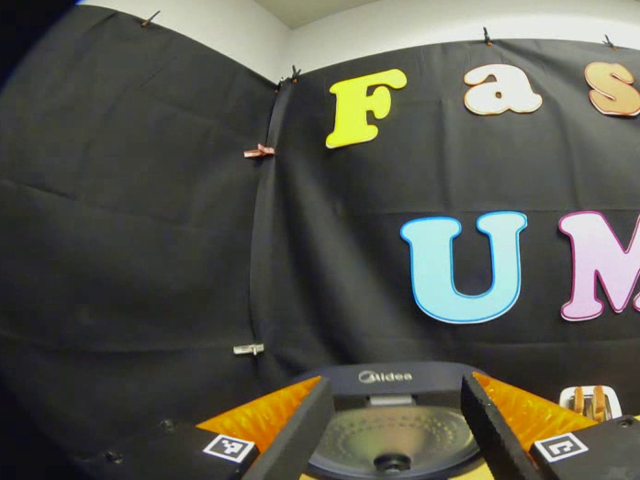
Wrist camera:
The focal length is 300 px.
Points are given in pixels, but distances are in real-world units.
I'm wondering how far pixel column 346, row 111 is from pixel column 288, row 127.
268 mm or so.
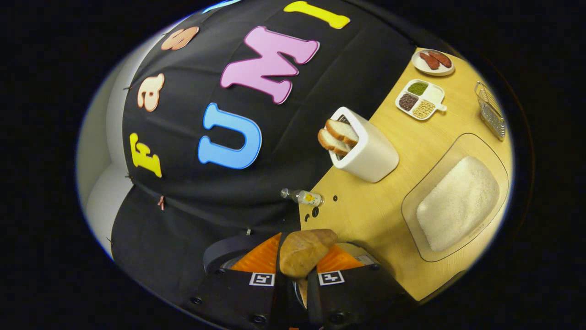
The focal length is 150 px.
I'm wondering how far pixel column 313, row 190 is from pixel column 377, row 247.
481 mm or so.
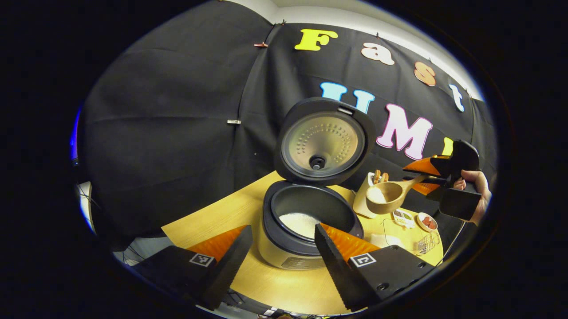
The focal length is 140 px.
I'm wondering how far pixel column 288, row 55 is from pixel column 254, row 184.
988 mm or so.
